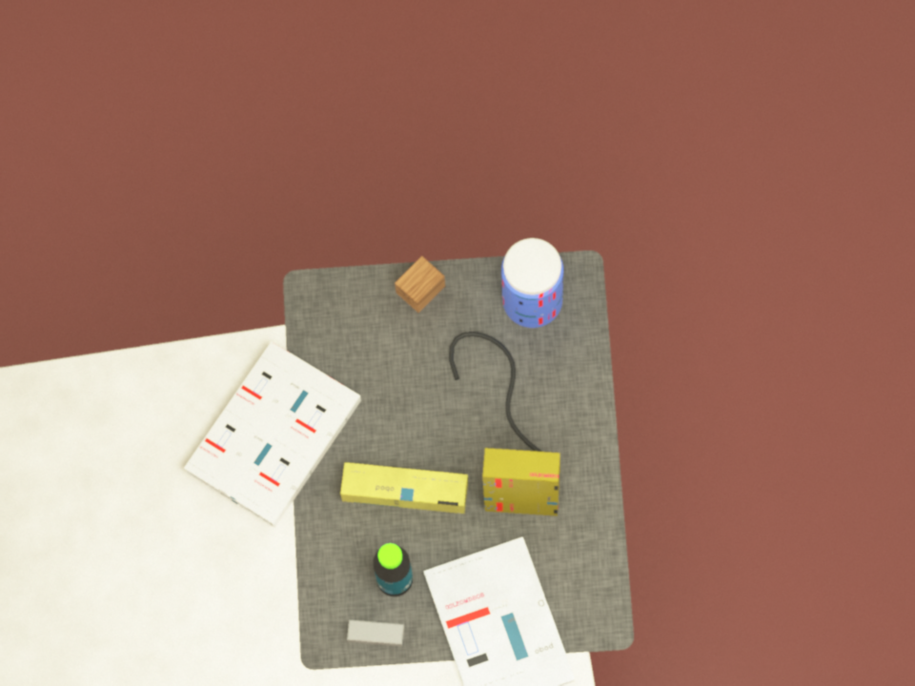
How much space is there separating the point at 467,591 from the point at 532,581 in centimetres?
8.8

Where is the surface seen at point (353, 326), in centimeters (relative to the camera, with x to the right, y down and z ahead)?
(-14.4, -2.3, 403.7)

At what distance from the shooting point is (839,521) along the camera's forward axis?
190.15 inches

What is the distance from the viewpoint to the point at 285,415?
3.976 meters

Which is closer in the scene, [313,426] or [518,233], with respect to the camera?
[313,426]

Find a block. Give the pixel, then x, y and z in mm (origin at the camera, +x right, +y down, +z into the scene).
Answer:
(419,284), at (-52, -80, 4006)

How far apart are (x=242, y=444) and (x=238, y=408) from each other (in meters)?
0.052

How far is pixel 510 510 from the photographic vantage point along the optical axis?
3.933m

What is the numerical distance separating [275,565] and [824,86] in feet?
5.327

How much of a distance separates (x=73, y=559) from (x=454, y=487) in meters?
0.524

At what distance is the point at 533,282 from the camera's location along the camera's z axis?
153.29 inches

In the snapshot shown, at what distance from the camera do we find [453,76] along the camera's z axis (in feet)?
16.725

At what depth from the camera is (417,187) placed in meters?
5.035

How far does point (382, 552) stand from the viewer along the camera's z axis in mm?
3798

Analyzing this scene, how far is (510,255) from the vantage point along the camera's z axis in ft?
12.816

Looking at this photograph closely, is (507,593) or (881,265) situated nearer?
(507,593)

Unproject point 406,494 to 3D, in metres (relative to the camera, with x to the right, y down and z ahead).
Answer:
(-0.068, 0.204, 3.919)

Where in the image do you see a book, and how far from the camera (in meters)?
(498, 619), 3.887 meters
